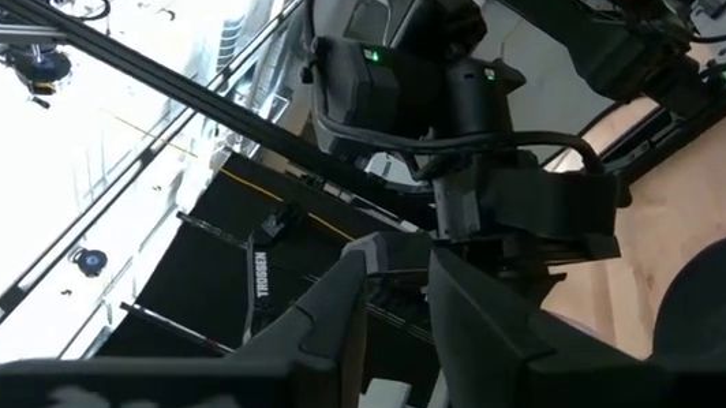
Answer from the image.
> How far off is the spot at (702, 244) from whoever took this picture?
Maybe 0.45 metres.
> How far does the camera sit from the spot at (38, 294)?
2.36 metres, roughly.
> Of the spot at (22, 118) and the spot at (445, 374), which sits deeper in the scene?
I think the spot at (22, 118).
